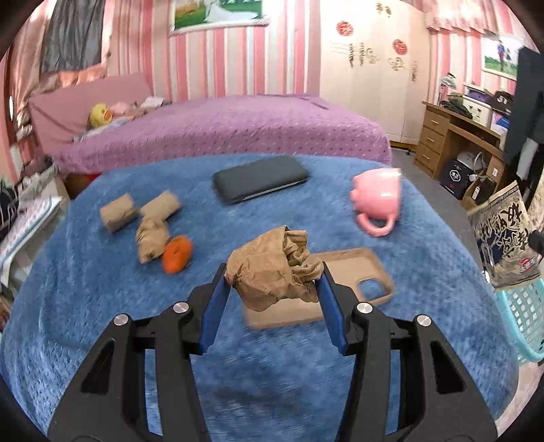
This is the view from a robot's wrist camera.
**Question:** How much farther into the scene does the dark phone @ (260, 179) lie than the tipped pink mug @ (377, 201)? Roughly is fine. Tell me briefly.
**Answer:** Something like 80 millimeters.

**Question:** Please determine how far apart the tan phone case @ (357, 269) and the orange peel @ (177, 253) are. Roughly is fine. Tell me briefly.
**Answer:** roughly 194 millimeters

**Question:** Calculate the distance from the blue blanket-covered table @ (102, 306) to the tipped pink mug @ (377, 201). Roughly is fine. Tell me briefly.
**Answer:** The distance is about 359 millimeters.

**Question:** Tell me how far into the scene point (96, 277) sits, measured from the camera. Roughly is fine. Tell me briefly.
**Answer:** Approximately 182 millimeters.

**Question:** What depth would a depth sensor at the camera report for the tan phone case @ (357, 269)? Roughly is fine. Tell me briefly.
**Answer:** 210 millimeters or so.

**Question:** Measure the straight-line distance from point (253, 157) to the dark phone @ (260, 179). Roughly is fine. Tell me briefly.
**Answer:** The distance is about 89 millimeters.

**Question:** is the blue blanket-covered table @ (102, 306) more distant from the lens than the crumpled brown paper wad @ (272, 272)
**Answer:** Yes

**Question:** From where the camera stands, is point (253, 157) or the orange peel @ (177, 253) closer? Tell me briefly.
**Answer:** The orange peel @ (177, 253) is nearer the lens.

